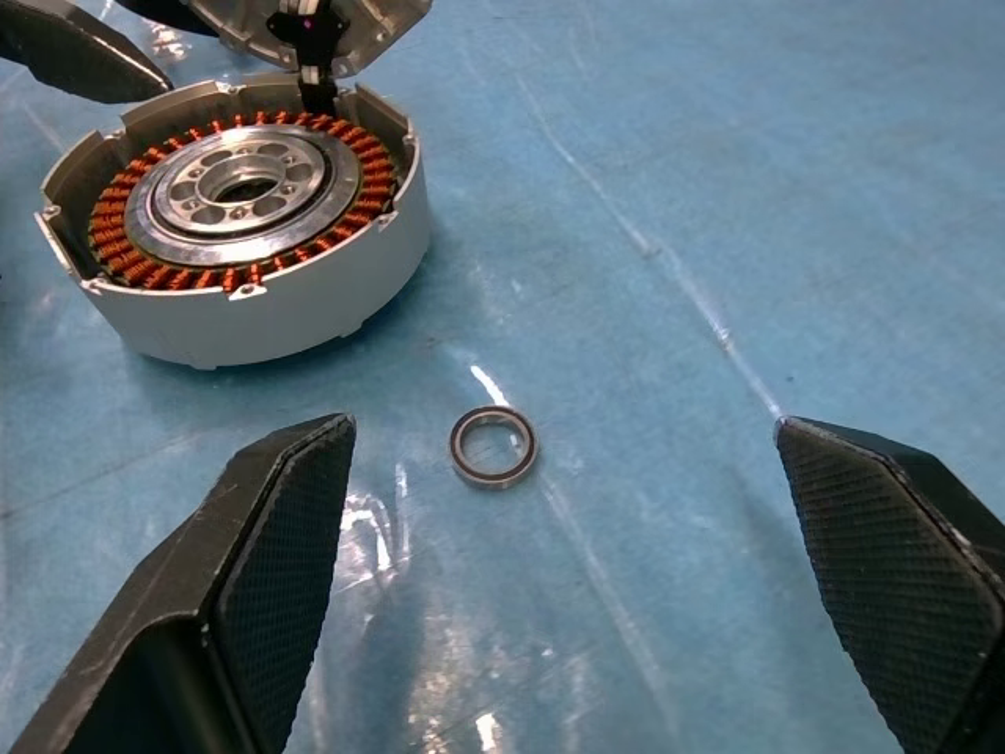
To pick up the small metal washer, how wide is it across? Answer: approximately 20 mm
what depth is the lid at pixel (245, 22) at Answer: approximately 175 mm
